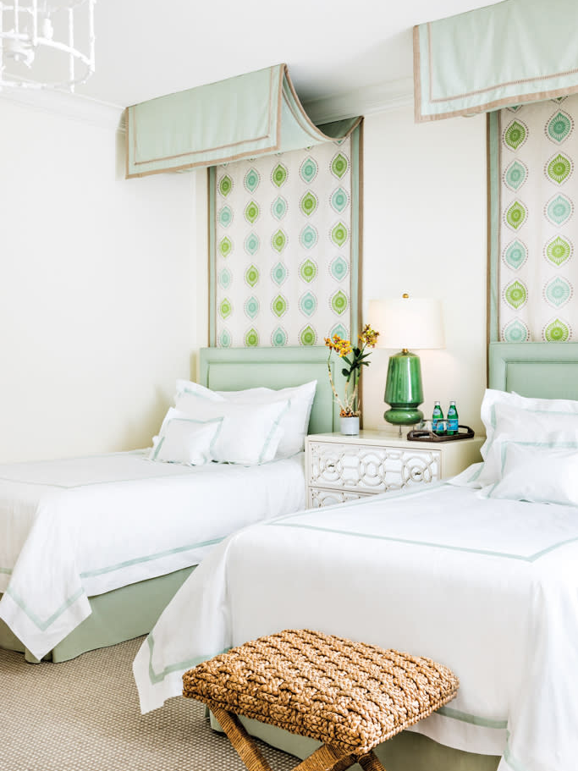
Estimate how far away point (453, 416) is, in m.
3.816
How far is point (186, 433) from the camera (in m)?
4.117
